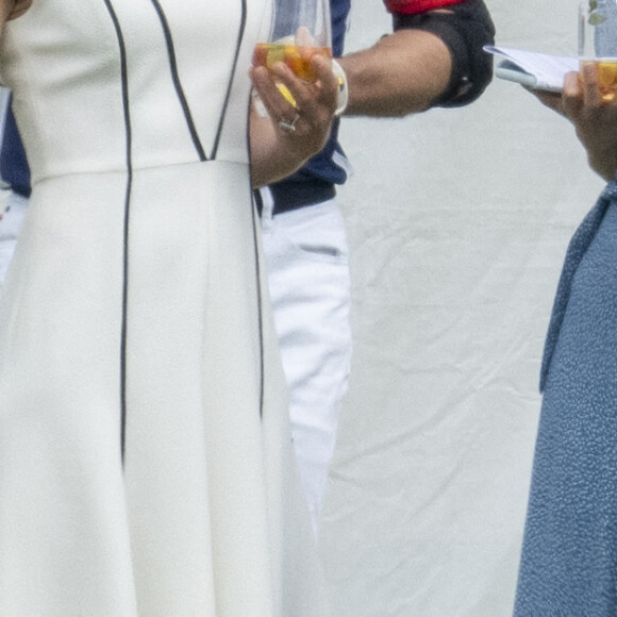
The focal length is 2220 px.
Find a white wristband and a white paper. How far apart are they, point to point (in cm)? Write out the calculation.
White wristband: pixel (340, 88), depth ≈ 284.4 cm
White paper: pixel (533, 67), depth ≈ 267.5 cm
Gap in the image plane ≈ 23.0 cm
Depth gap = 284.4 − 267.5 = 16.9 cm
Straight-line distance = √(gap in the image plane² + depth gap²) = √(23.0² + 16.9²) = 28.5 cm
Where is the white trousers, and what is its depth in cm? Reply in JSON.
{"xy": [310, 330], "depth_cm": 318.7}
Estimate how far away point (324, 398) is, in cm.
317.3
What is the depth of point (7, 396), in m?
2.512
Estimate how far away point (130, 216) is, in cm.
256.9
